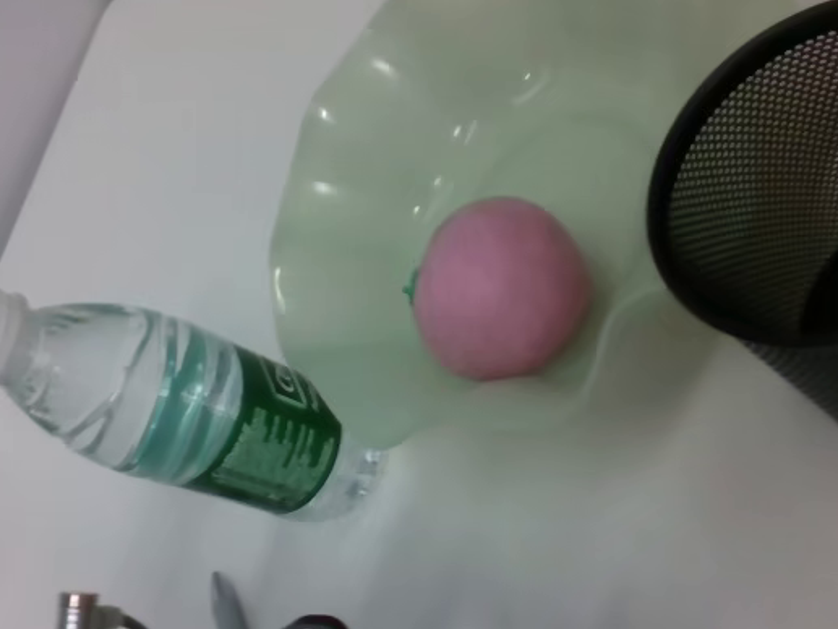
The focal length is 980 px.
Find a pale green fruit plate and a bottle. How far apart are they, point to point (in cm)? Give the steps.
Pale green fruit plate: at (538, 89), depth ≈ 41.1 cm
Bottle: at (153, 397), depth ≈ 33.8 cm
Gap across the image ≈ 19.1 cm
Depth gap = 41.1 - 33.8 = 7.3 cm
Distance = √(gap across the image² + depth gap²) = √(19.1² + 7.3²) = 20.4 cm
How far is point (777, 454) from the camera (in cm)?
30.3
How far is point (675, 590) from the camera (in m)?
0.311
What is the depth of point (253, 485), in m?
0.373
